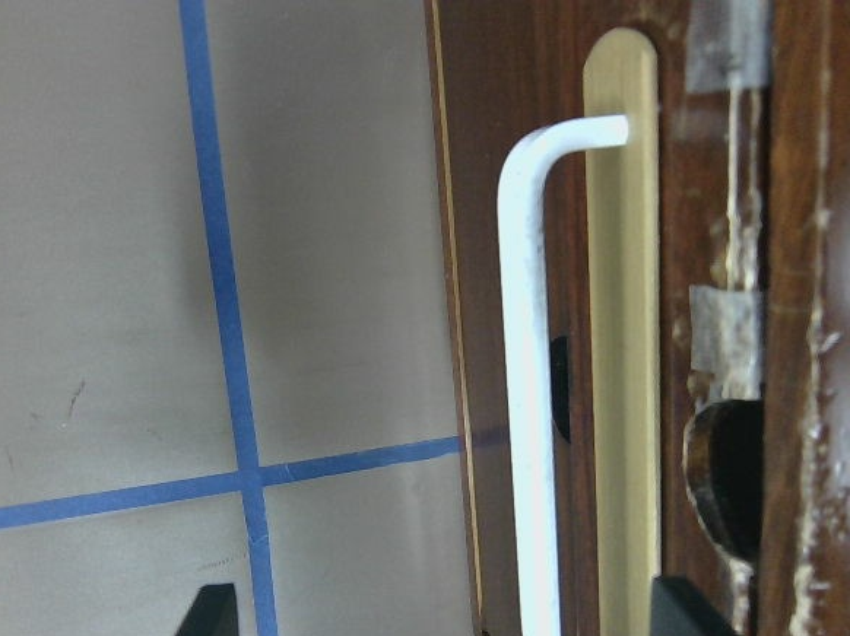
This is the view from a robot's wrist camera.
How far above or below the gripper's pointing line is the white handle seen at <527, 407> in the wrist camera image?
Shift 4.0 cm up to line up.
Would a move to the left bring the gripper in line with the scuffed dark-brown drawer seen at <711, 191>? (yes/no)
no
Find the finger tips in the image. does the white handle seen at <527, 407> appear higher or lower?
In the image, the white handle seen at <527, 407> appears higher than the finger tips.
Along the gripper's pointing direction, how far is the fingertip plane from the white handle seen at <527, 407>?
I'd say 2.4 cm.
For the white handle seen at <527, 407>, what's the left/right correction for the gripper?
It comes to 2.5 cm to the right.
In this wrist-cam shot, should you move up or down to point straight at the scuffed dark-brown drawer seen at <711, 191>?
Looks like up.
